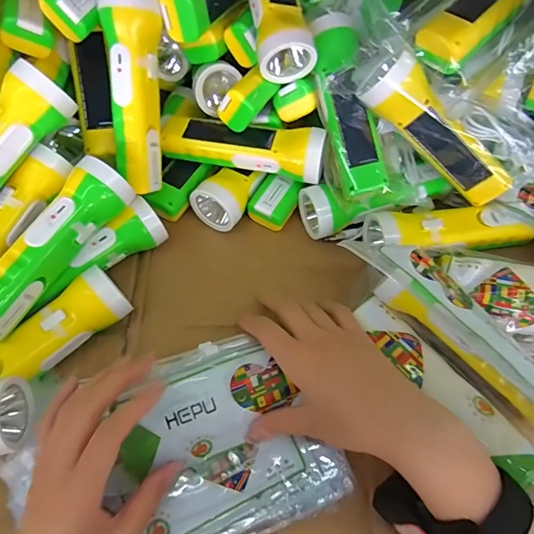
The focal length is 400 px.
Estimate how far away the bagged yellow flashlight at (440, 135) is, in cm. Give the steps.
Endpoints: (374, 64), (487, 203)
Physical span ≈ 16.3 cm
Span in pixels = √((487 - 374)² + (203 - 64)²) = 179 px
Distance = focal length × physical span / span in pixels = 400 × 16.3 / 179 = 36.4 cm
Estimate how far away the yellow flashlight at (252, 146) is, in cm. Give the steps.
Endpoints: (160, 138), (322, 156)
Physical span ≈ 16.3 cm
Span in pixels = √((322 - 160)² + (156 - 138)²) = 163 px
Distance = focal length × physical span / span in pixels = 400 × 16.3 / 163 = 40.0 cm
